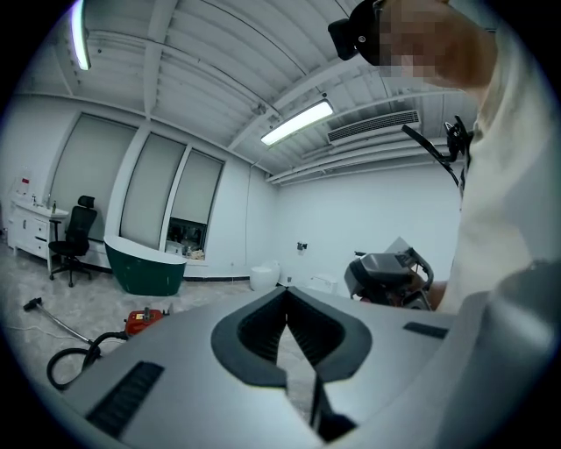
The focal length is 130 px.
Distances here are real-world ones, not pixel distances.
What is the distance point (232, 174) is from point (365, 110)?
2679 millimetres

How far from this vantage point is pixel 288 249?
289.5 cm

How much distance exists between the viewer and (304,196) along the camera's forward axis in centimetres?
290.8

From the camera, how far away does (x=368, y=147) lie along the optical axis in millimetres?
1615

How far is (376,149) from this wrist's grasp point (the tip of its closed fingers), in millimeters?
2252

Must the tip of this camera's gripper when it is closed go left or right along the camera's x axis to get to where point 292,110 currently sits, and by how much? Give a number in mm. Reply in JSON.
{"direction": "right", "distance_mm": 120}

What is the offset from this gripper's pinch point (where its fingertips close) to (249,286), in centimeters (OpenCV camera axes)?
(-73.1, 128.8, 252.1)

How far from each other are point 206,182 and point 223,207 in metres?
0.65

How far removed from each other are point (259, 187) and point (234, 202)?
0.76 m

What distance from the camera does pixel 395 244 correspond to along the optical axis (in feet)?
0.60

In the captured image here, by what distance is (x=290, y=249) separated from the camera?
2.86 metres

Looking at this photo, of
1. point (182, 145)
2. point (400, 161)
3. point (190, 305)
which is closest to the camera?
point (190, 305)

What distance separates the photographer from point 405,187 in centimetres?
156.9

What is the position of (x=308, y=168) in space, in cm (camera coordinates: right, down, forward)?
(52.0, -111.2, 255.6)

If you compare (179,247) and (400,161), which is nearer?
(400,161)

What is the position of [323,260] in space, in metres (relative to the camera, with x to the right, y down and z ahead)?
(0.729, 0.657, 2.288)

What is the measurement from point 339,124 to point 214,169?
254.6cm

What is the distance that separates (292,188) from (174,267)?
9.402ft

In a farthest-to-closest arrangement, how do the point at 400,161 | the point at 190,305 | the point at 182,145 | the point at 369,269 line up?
the point at 182,145
the point at 400,161
the point at 190,305
the point at 369,269

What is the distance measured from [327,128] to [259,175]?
1.95 m

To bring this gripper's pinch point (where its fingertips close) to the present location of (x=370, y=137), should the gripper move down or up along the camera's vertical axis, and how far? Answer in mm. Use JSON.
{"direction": "up", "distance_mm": 1330}

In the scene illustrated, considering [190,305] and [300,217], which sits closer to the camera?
[190,305]

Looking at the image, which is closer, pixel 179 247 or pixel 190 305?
pixel 190 305

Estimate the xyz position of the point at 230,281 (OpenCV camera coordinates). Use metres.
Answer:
(-1.148, 1.263, 2.620)

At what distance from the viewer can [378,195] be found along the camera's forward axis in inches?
73.14

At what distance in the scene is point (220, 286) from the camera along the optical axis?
2300 mm

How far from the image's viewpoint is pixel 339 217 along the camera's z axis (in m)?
2.25
